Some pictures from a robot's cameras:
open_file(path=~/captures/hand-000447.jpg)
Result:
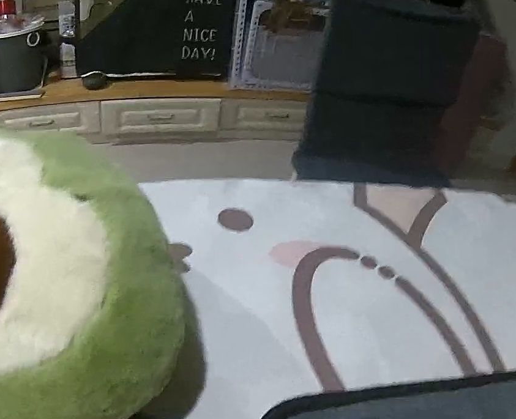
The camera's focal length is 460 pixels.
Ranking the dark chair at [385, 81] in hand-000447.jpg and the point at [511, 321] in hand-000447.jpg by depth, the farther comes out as the dark chair at [385, 81] in hand-000447.jpg.
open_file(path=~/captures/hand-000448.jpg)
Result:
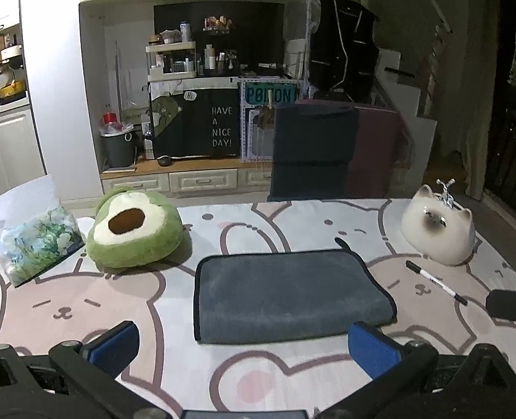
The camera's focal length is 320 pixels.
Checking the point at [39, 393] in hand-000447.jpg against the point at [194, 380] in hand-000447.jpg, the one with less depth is the point at [39, 393] in hand-000447.jpg.
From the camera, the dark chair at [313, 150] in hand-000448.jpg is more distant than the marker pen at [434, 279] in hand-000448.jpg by 82.7 centimetres.
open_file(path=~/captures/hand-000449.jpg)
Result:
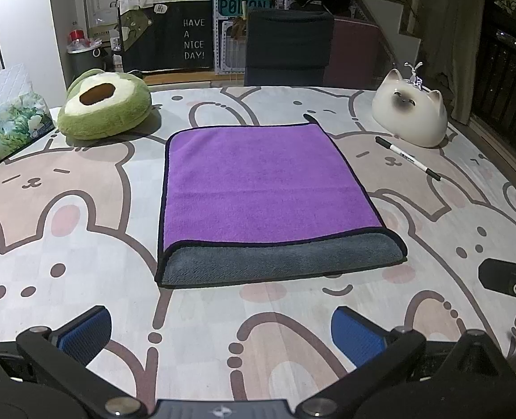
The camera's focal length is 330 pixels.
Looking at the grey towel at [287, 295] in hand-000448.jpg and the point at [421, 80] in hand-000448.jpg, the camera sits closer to the grey towel at [287, 295] in hand-000448.jpg.
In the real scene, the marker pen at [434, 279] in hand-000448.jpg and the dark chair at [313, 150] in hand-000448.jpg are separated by 91.4 centimetres, point to point.
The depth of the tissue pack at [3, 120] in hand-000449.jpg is 47.9 centimetres.
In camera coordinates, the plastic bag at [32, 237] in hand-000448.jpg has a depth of 48.6 centimetres.
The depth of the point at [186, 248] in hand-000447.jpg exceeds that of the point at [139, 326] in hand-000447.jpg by 13.6 centimetres.
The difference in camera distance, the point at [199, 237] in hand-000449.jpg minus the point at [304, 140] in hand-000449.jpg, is -18.9 centimetres.
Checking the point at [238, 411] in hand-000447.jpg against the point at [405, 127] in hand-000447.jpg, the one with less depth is the point at [238, 411] in hand-000447.jpg.
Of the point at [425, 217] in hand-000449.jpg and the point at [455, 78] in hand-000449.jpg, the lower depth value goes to the point at [425, 217] in hand-000449.jpg.
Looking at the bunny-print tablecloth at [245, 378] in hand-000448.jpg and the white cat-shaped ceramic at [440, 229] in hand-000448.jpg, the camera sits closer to the bunny-print tablecloth.
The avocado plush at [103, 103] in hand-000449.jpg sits 49.7 centimetres from the camera.
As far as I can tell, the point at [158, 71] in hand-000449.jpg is 211.1 centimetres from the camera.
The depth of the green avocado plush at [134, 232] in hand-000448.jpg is 49.2 centimetres.
